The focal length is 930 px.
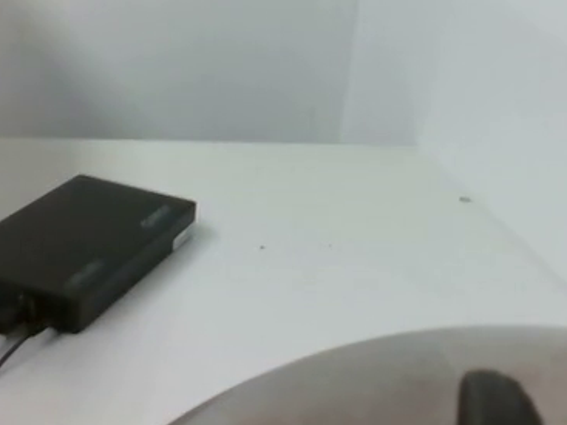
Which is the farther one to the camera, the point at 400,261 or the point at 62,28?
the point at 62,28

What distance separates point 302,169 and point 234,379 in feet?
1.297

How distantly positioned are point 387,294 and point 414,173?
0.914ft

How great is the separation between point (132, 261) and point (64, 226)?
0.231ft

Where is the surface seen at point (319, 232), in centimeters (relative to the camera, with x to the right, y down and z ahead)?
(3.2, 1.8, 83.5)

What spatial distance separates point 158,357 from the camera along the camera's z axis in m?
0.628

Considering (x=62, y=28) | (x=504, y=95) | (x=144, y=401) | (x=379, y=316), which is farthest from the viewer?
(x=62, y=28)

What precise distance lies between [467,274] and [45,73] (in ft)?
1.862

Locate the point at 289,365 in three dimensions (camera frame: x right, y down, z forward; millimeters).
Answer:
(4, 102, 625)

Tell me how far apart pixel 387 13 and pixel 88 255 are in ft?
1.817

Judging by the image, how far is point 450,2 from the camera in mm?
946

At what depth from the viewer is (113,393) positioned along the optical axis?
1.929ft

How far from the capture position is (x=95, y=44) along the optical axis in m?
1.086

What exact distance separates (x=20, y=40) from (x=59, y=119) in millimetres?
106

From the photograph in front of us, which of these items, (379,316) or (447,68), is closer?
(379,316)

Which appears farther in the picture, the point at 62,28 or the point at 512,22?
the point at 62,28

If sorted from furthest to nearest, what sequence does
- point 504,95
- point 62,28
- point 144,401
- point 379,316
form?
point 62,28
point 504,95
point 379,316
point 144,401

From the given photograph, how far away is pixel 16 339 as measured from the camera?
0.631 meters

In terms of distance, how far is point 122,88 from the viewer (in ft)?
3.683

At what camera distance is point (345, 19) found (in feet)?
3.803

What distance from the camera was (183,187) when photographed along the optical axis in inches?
35.36

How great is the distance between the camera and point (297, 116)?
1.207 meters

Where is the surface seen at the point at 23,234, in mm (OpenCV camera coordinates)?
(-195, 16, 709)
